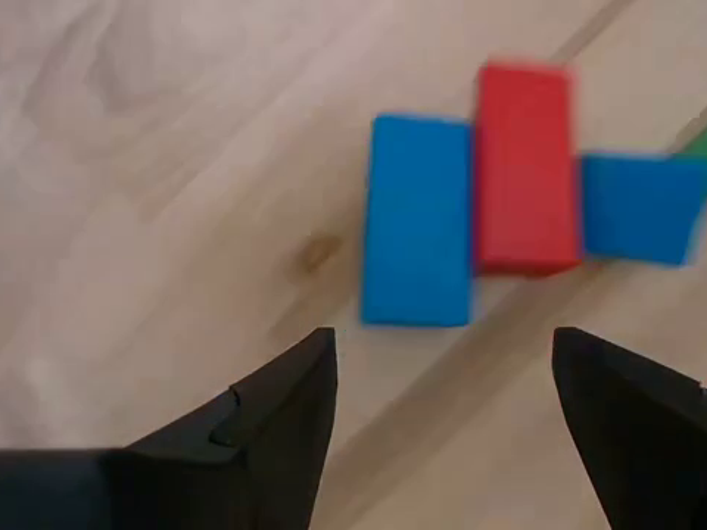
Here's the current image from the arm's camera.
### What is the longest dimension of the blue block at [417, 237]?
Around 0.055 m

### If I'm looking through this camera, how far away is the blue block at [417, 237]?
Around 0.125 m

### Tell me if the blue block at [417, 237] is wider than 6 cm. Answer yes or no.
No

